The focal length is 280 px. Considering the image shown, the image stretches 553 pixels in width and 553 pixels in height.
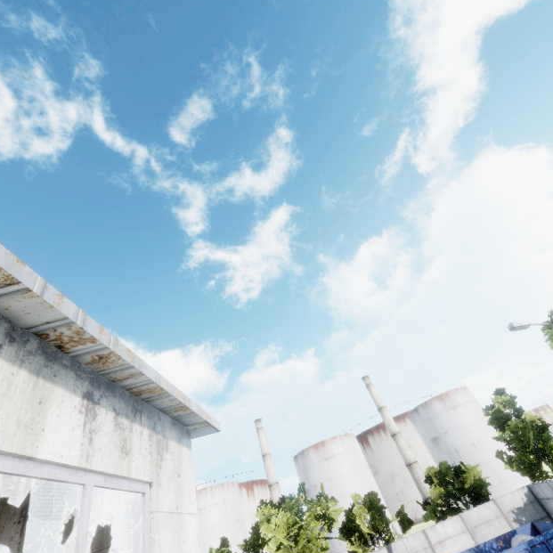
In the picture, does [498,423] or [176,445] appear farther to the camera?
[498,423]

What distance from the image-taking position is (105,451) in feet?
9.91

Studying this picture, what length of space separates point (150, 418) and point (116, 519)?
1944mm

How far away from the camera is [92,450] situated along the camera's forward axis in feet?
9.33

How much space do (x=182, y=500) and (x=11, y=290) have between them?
3.86 metres

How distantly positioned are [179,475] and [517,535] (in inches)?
999

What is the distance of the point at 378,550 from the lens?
2102 cm

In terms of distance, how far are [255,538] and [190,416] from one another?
2829 cm

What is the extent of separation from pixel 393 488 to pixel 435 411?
40.3 meters

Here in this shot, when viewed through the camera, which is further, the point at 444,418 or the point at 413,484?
the point at 413,484

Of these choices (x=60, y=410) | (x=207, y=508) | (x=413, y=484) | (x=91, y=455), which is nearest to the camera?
(x=60, y=410)

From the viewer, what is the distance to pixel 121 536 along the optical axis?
433cm

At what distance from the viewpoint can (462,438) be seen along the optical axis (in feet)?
162

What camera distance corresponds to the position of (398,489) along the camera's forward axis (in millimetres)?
76353

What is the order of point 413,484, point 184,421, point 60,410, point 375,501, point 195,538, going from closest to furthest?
point 60,410
point 195,538
point 184,421
point 375,501
point 413,484

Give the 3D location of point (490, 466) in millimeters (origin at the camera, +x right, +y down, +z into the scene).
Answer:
(34424, 30698, 46056)

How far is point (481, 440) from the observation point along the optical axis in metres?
48.3

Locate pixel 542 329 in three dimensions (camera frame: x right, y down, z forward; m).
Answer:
(17.54, 3.57, 18.89)

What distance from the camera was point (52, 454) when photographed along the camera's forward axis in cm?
240

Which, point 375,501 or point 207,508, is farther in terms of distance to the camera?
point 207,508

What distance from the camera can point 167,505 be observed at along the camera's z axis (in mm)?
3802

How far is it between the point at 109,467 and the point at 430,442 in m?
65.2

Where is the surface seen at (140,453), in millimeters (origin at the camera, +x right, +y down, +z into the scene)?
(-1734, 2257, 3599)
